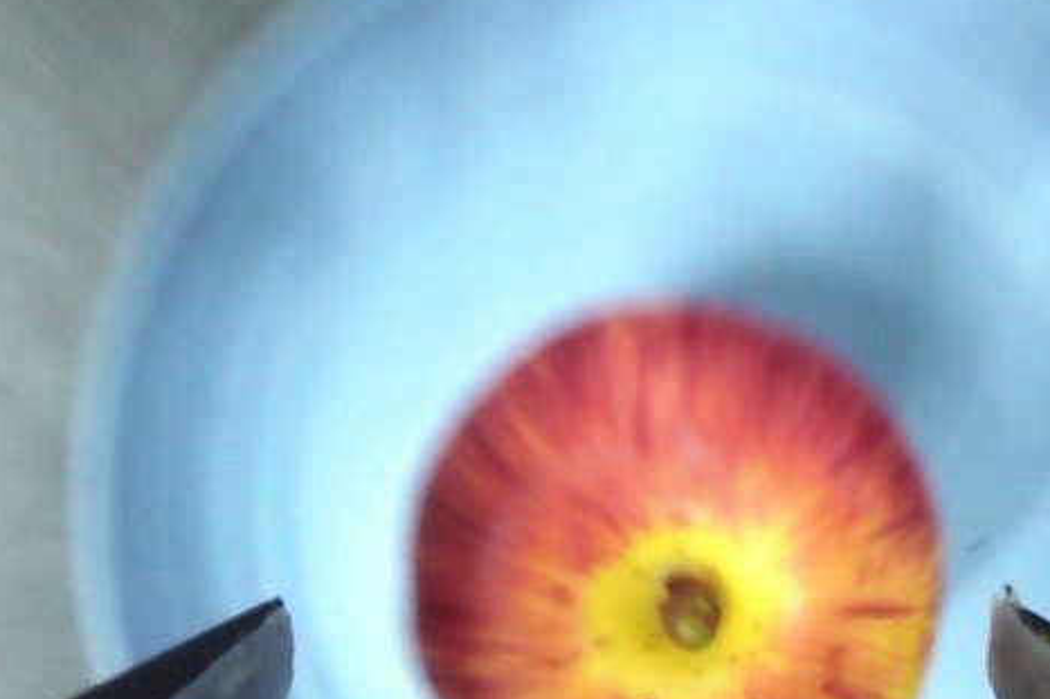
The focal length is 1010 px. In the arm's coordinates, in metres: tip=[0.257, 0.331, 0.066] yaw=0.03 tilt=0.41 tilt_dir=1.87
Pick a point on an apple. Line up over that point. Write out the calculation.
Apple: at (680, 583)
Where the gripper would land: (653, 628)
Error right in the image ≈ 0.005 m
Error up in the image ≈ 0.009 m
Image right, in the arm's axes = (cos(yaw), sin(yaw)) = (cos(0.03), sin(0.03)) = (1.000, 0.030)
Image up, in the arm's axes = (-sin(yaw), cos(yaw)) = (-0.030, 1.000)
Move = error right × image right + error up × image up = 0.005 × (1.000, 0.030) + 0.009 × (-0.030, 1.000) = (0.005, 0.009) m
Goal = tip + move = (0.257, 0.331) + (0.005, 0.009) = (0.262, 0.340) m
Length of the move = √(0.005² + 0.009²) = 0.010 m
Lined up to begin with (within 0.02 m)? 0.010 < 0.02, so yes
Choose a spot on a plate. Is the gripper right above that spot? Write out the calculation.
Plate: at (324, 192)
Where the gripper would land: (653, 628)
Error right in the image ≈ -0.068 m
Error up in the image ≈ 0.072 m
Image right, in the arm's axes = (cos(yaw), sin(yaw)) = (cos(0.03), sin(0.03)) = (1.000, 0.030)
Image up, in the arm's axes = (-sin(yaw), cos(yaw)) = (-0.030, 1.000)
Move = error right × image right + error up × image up = -0.068 × (1.000, 0.030) + 0.072 × (-0.030, 1.000) = (-0.070, 0.070) m
Goal = tip + move = (0.257, 0.331) + (-0.070, 0.070) = (0.187, 0.401) m
Length of the move = √((-0.070)² + 0.070²) = 0.099 m
Lined up (within 0.02 m)? 0.099 ≥ 0.02, so no
